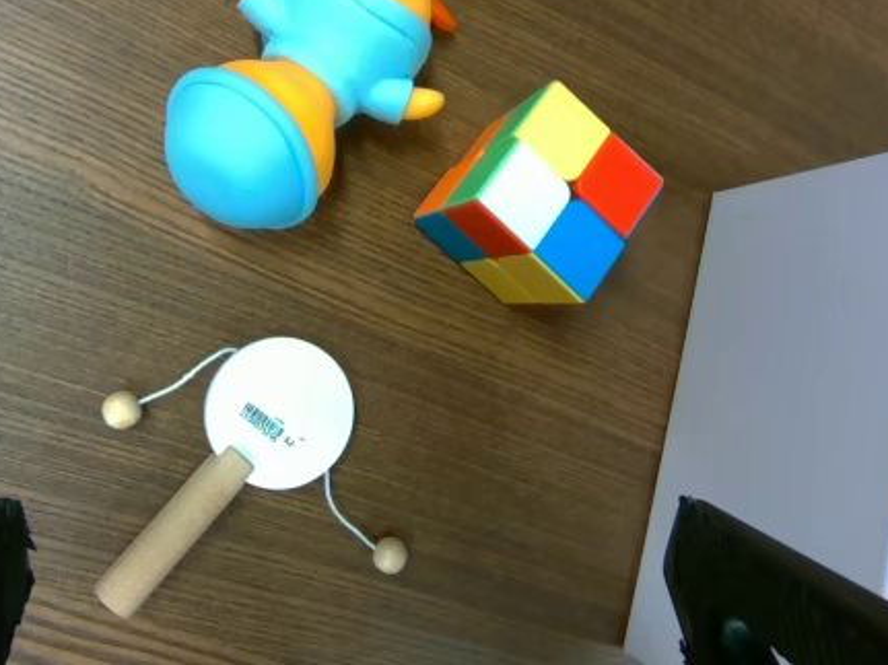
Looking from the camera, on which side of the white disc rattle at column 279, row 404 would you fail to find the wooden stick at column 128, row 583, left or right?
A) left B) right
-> B
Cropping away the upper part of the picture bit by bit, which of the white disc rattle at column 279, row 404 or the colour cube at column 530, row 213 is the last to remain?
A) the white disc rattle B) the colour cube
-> A
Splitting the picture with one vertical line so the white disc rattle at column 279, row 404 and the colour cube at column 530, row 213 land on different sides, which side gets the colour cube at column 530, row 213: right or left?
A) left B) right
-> B
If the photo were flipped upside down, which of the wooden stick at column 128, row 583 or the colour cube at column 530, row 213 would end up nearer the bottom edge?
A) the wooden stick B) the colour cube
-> B
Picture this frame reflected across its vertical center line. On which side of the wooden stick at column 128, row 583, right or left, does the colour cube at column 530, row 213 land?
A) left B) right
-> A
